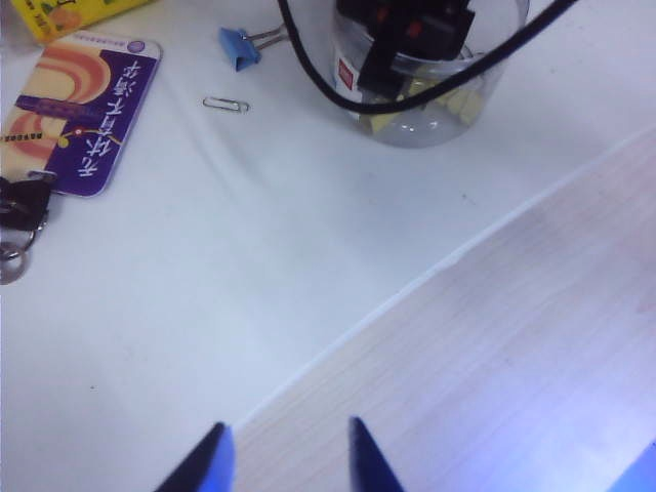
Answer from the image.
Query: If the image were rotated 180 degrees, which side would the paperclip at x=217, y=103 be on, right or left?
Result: Right
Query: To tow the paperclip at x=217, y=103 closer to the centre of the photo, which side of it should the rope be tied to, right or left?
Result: Right
